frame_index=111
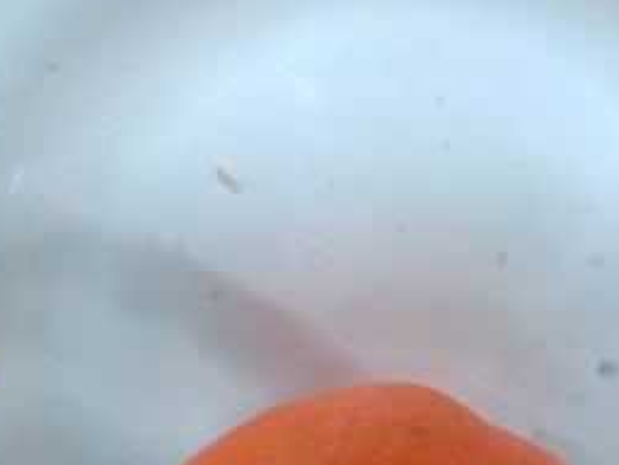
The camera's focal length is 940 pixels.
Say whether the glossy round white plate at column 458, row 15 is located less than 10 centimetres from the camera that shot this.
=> No
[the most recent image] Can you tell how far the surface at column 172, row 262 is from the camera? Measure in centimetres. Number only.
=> 16.6
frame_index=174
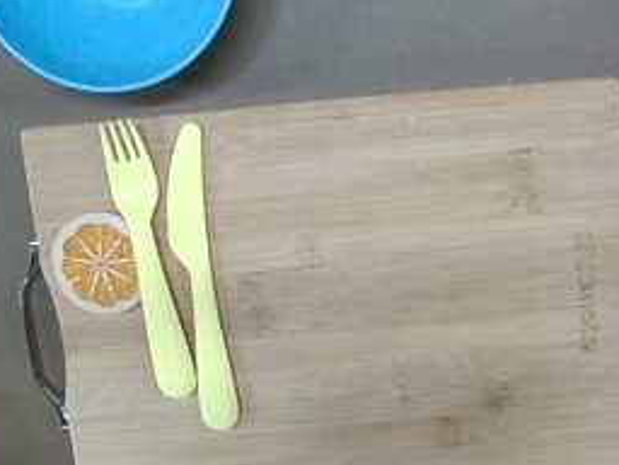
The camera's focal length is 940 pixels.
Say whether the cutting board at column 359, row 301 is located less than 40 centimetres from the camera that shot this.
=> No
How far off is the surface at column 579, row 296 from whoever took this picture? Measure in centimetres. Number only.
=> 51.2
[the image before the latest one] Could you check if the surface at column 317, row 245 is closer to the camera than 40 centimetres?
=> Yes
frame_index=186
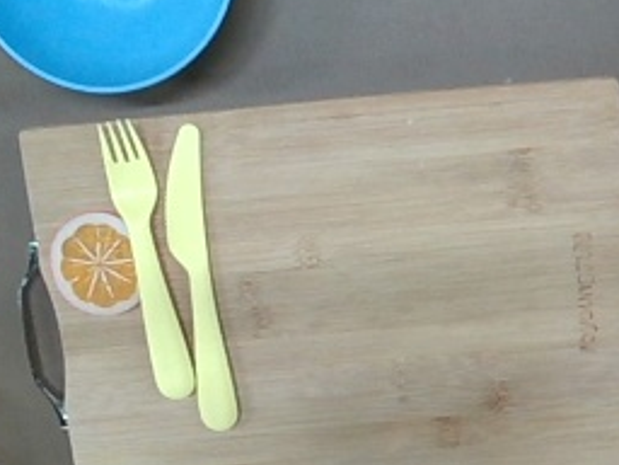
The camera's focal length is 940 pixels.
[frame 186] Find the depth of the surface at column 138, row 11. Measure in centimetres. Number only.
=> 51.6
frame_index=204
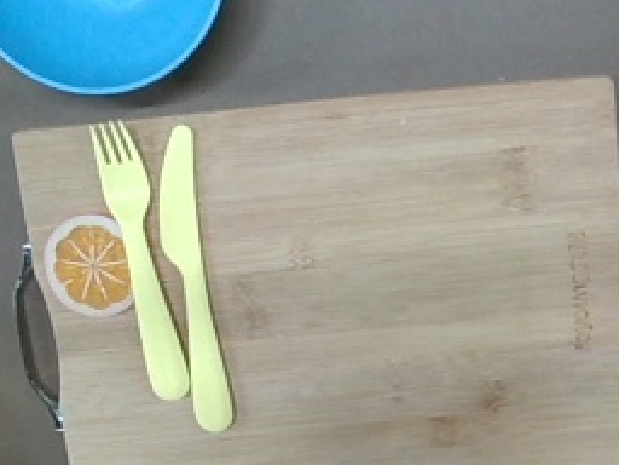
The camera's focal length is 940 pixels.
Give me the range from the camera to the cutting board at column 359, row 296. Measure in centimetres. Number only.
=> 52.7
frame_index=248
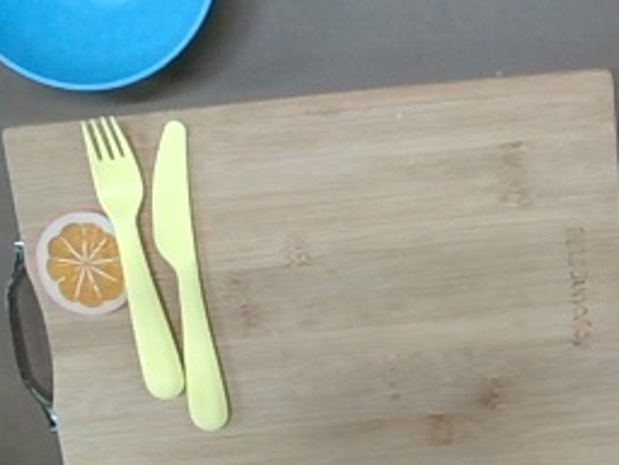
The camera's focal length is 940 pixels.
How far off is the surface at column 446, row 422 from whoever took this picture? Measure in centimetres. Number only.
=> 52.8
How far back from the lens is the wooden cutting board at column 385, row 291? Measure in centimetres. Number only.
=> 51.9
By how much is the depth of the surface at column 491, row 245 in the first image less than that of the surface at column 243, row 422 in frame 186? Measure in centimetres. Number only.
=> 38.7
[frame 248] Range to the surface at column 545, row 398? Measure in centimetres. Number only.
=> 51.9
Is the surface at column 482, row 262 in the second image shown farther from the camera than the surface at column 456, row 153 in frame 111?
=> Yes
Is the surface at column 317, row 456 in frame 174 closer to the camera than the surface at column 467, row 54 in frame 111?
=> No
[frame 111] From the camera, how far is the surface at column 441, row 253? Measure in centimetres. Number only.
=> 16.5
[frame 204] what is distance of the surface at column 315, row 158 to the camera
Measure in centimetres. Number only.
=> 51.7
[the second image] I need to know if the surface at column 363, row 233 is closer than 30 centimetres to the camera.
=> No
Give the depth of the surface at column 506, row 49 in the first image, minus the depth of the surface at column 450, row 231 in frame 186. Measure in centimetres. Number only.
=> -36.6
